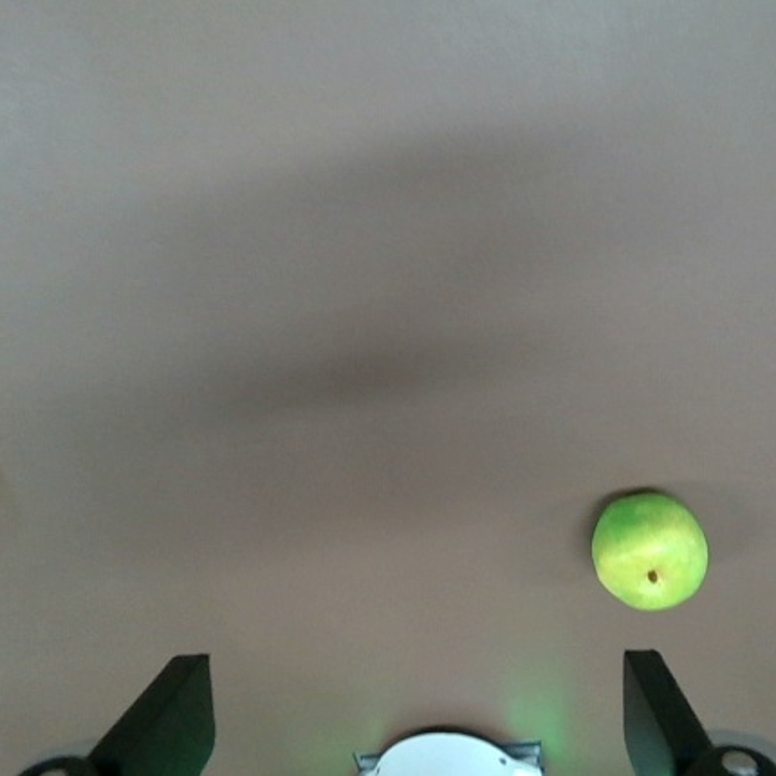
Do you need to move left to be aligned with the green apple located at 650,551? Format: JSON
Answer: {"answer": false}
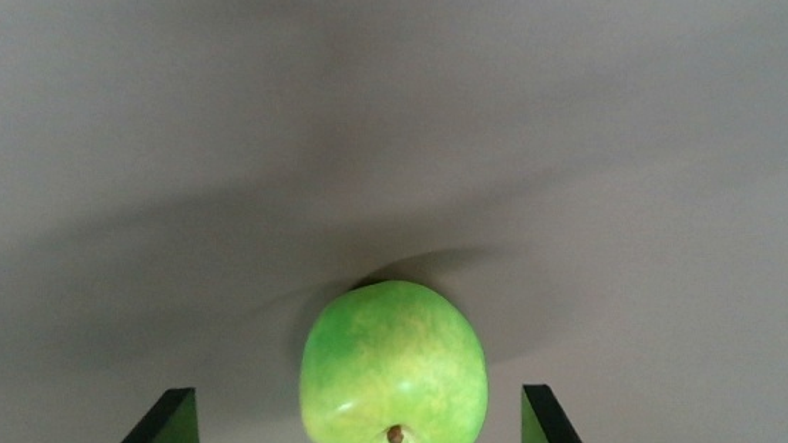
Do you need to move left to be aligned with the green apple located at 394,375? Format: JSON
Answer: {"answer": false}
